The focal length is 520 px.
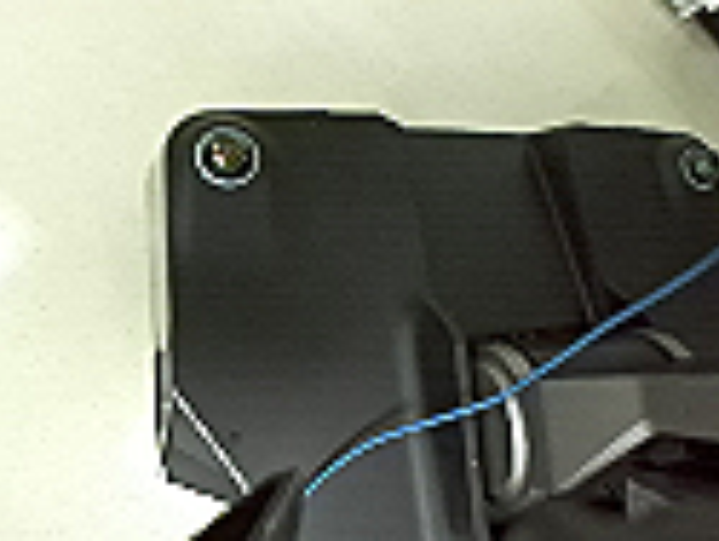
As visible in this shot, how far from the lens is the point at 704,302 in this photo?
1.846 feet

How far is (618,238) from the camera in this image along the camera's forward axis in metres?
0.548

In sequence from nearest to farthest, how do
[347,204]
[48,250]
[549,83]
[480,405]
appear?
[480,405]
[347,204]
[48,250]
[549,83]

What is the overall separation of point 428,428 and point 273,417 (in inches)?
4.91

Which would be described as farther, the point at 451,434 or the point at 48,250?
the point at 48,250

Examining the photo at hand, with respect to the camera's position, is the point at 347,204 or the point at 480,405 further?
the point at 347,204

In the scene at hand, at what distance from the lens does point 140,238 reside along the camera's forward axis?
703 millimetres

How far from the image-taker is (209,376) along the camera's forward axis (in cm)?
41.5

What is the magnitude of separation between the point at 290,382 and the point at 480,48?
0.738 m

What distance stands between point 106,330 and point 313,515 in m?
0.413

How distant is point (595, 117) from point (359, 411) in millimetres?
800

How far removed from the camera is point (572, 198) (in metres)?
0.557

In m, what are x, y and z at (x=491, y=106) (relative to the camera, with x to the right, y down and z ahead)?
(0.231, -0.286, 0.901)

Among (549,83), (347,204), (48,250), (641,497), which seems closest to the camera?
(641,497)

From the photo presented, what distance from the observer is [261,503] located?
11.4 cm

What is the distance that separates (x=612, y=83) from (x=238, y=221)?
2.799ft

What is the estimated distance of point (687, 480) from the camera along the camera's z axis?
0.272 meters

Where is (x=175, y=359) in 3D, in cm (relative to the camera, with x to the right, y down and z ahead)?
(-14.4, 7.0, 41.4)

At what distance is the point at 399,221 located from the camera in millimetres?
483

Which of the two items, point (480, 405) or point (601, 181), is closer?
point (480, 405)

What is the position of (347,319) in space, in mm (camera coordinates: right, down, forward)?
(-10, 42, 446)

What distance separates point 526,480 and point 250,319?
243mm

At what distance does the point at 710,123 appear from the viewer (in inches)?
40.67
